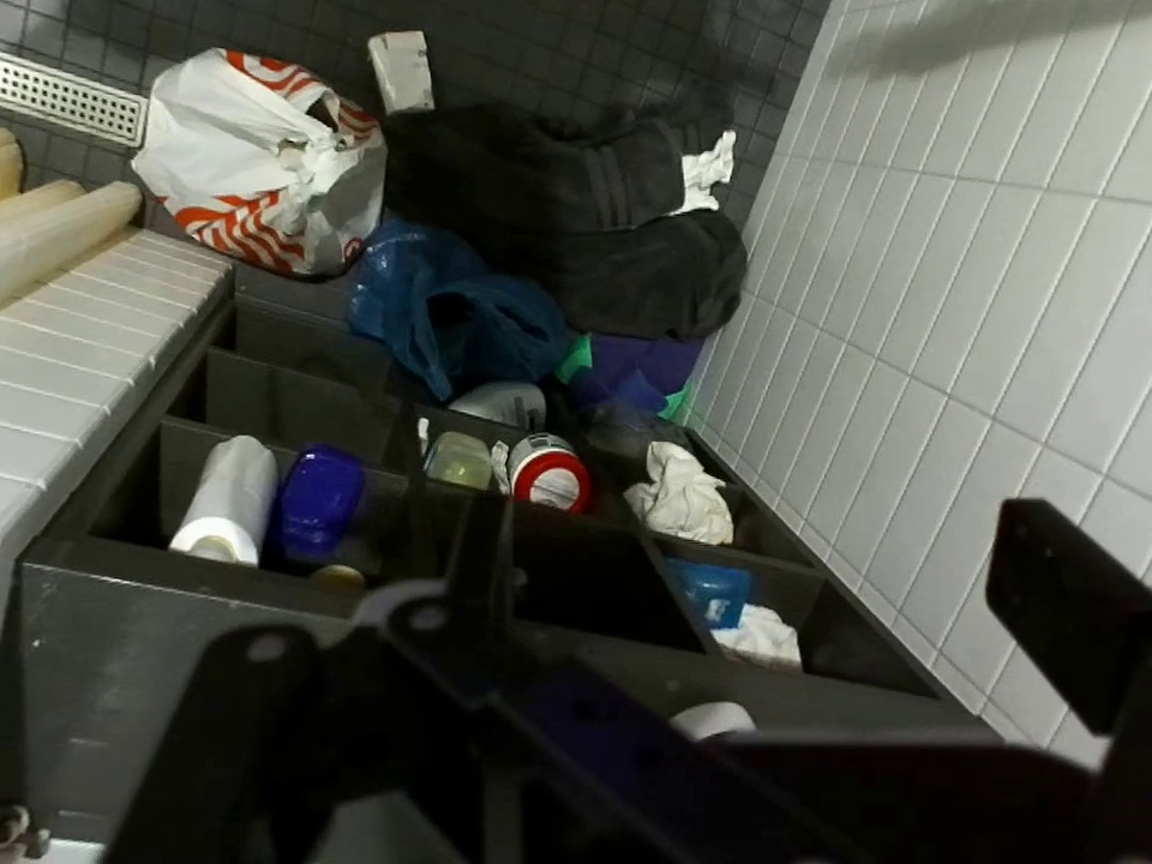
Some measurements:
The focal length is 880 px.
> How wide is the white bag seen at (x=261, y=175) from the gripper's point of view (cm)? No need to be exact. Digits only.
35
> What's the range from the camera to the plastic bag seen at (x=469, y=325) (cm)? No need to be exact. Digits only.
130
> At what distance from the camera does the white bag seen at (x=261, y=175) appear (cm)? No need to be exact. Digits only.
121
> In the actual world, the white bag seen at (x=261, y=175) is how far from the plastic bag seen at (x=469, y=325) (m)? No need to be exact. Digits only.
0.35
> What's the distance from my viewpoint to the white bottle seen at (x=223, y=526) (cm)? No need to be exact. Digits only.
68
